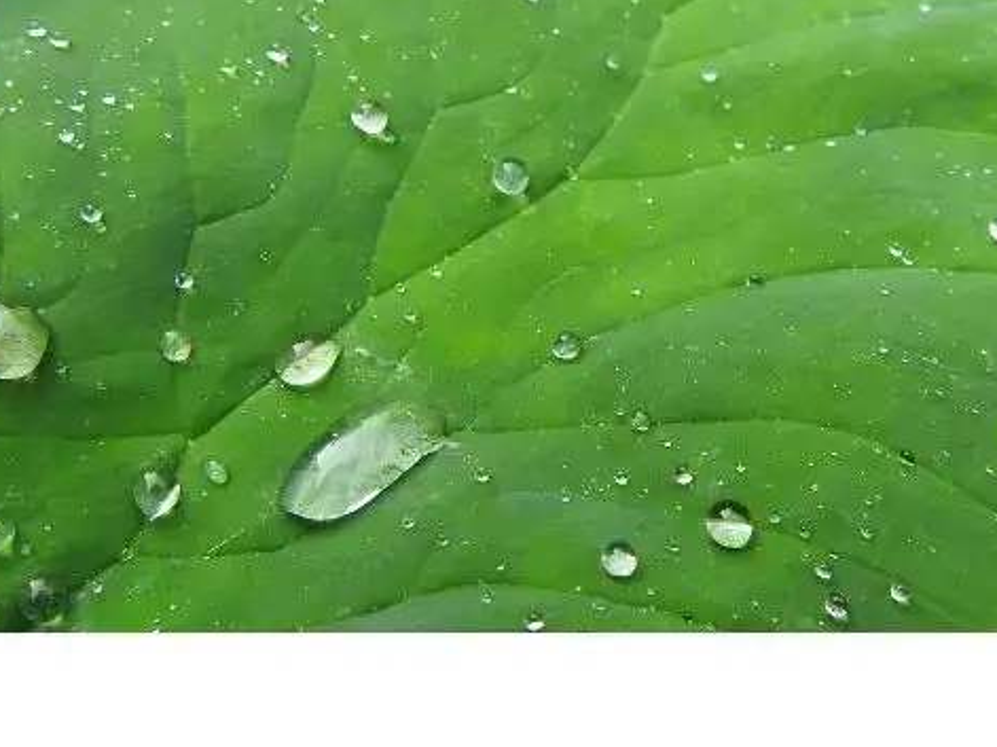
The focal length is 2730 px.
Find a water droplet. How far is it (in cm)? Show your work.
Pixel: (360, 460)
Edge pixels: (284, 508), (437, 413)
Apparent span = √((437 − 284)² + (508 − 413)²) = 180 px
True span ≈ 2.1 cm
Depth = focal length × true span ÷ apparent span = 2730 × 2.1 ÷ 180 = 31.9 cm
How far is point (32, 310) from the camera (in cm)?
31.6
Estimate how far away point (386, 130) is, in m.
0.323
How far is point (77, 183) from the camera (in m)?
0.318
